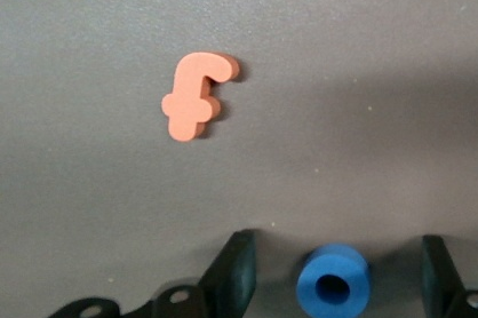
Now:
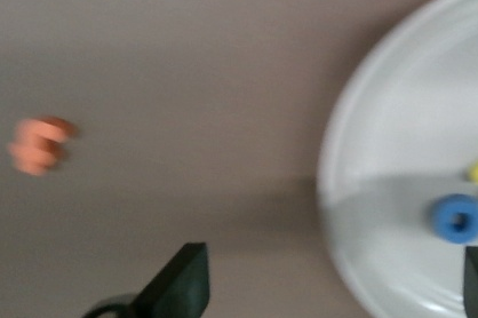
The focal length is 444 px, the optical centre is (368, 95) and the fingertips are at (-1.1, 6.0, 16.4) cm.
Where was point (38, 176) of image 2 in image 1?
[190, 146]
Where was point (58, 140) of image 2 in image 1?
[223, 83]
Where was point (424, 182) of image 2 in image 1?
out of view
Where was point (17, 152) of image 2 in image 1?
[173, 108]
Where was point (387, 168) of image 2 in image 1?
out of view
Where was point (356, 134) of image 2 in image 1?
out of view
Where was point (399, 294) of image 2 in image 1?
out of view
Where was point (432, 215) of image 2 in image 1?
out of view
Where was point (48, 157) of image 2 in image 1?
[207, 113]
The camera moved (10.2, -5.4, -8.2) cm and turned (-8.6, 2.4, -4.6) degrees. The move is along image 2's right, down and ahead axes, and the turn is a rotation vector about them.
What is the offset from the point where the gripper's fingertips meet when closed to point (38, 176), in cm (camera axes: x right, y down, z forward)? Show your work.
In image 1: (190, 146)
Lens distortion: small
Corrected for the turn = (190, 146) rotated by (8.6, -2.4, 4.6) degrees = (168, 64)
Disparity in x = 168 - 38 = 130 px
Pixels from centre = 168 - 368 = -200 px
Depth = (focal length · move right - pixels from centre · move ahead) / disparity = (444 · 10.2 - (-200) · (-8.2)) / 130 = (4528.8 - 1640) / 130 = 2888.8 / 130 = 22.2 cm
Right of the camera ≈ -16.8 cm
Down from the camera ≈ 4.1 cm
Offset = (right, down, depth) - fingertips = (-16.8, 4.1, 22.2) - (-1.1, 6.0, 16.4) = (-15.7, -1.9, 5.8) cm
If I closed now, would that point be between the fingertips? no
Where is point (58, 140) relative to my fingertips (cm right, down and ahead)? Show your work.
In image 1: (223, 83)
Lens distortion: small
Corrected for the turn = (223, 83) rotated by (8.6, -2.4, 4.6) degrees = (204, 2)
Disparity in x = 204 - 58 = 146 px
Pixels from centre = 204 - 368 = -164 px
Depth = (focal length · move right - pixels from centre · move ahead) / disparity = (444 · 10.2 - (-164) · (-8.2)) / 146 = (4528.8 - 1344.8) / 146 = 3184 / 146 = 21.8 cm
Right of the camera ≈ -15.4 cm
Down from the camera ≈ 2.2 cm
Offset = (right, down, depth) - fingertips = (-15.4, 2.2, 21.8) - (-1.1, 6.0, 16.4) = (-14.3, -3.8, 5.4) cm
If I closed now, would that point be between the fingertips? no
